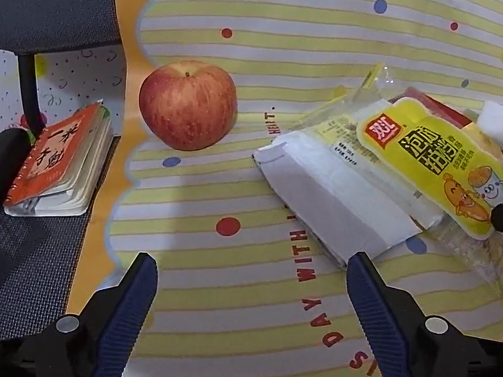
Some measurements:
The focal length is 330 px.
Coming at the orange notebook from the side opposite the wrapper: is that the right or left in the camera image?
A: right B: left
B: left
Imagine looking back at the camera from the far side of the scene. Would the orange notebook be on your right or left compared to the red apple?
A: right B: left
A: right
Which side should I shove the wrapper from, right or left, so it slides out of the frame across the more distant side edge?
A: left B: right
B: right
